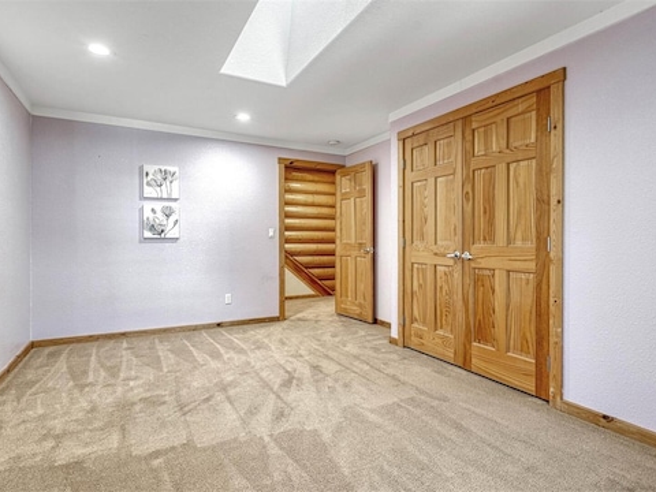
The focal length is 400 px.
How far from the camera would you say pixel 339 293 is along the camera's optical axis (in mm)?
5709

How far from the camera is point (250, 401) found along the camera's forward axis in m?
2.65

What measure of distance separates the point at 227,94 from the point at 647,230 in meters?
3.31

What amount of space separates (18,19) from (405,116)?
2.90 metres

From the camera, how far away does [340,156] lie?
5.81m

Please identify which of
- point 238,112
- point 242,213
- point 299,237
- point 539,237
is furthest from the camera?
point 299,237

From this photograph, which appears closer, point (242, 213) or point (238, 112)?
point (238, 112)

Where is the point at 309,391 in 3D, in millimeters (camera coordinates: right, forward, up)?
(-120, 2780, -1005)

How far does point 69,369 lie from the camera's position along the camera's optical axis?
3437 millimetres

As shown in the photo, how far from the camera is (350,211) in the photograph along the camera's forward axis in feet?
17.8

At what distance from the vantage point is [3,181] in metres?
3.28

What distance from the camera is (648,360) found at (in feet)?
6.46

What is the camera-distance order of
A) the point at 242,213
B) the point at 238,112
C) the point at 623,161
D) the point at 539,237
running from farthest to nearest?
1. the point at 242,213
2. the point at 238,112
3. the point at 539,237
4. the point at 623,161

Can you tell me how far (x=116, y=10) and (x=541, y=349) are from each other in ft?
10.8

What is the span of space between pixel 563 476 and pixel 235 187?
4369mm

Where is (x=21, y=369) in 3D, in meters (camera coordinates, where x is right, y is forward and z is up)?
(-2.50, 3.47, -1.01)

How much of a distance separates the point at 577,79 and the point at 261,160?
3.74m

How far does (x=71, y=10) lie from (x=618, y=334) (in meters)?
3.58

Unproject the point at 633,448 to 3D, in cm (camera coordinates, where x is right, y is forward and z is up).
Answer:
(154, 191, -103)

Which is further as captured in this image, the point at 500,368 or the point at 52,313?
the point at 52,313

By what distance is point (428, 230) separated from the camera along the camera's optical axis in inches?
139

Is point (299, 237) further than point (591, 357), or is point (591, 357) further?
point (299, 237)

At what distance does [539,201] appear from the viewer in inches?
99.2
